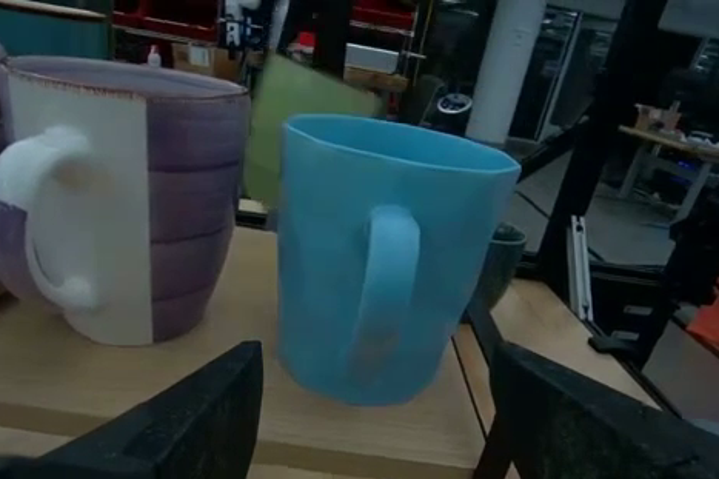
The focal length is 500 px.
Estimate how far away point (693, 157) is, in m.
3.915
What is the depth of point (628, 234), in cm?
334.2
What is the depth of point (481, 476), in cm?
18.2
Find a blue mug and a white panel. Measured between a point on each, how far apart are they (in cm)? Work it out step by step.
Blue mug: pixel (382, 253), depth ≈ 13.8 cm
White panel: pixel (116, 194), depth ≈ 16.3 cm
Difference across the image ≈ 8.8 cm
Depth difference = 16.3 − 13.8 = 2.5 cm
Total distance = √(difference across the image² + depth difference²) = √(8.8² + 2.5²) = 9.1 cm
